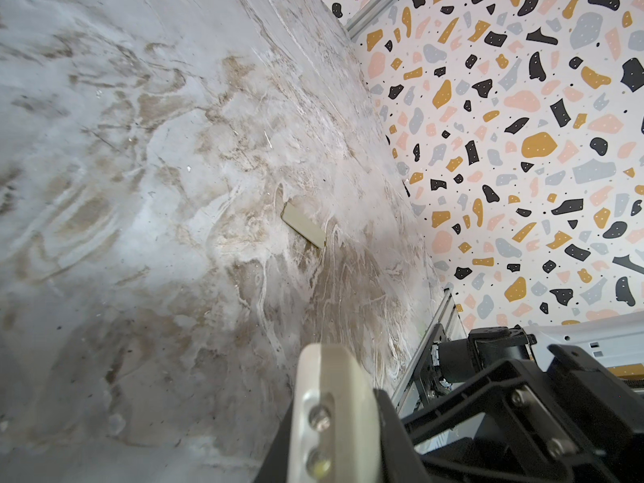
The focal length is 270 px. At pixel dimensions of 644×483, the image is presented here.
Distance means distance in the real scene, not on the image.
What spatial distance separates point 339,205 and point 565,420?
309mm

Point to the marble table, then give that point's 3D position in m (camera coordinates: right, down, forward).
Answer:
[102, 188], at (-0.121, -0.027, 0.160)

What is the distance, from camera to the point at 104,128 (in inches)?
6.78

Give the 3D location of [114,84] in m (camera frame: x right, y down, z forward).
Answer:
(-0.132, -0.094, 0.187)

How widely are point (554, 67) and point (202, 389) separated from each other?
0.84 m

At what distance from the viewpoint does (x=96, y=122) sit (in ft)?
0.56

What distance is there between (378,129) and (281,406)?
0.63 m

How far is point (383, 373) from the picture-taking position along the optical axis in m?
0.32

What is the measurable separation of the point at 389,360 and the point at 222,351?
23.9cm

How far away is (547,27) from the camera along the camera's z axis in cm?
57.9

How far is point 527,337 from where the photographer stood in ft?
1.19

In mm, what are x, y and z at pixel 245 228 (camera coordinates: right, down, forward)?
(-63, -9, 230)

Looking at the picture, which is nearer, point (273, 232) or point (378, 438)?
point (378, 438)

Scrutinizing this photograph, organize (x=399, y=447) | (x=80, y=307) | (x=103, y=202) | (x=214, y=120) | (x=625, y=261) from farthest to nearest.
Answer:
(x=625, y=261)
(x=214, y=120)
(x=103, y=202)
(x=80, y=307)
(x=399, y=447)

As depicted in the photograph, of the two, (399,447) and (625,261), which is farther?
(625,261)

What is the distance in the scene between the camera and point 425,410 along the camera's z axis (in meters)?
0.12

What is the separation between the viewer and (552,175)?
598 millimetres

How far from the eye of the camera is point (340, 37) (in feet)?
2.21
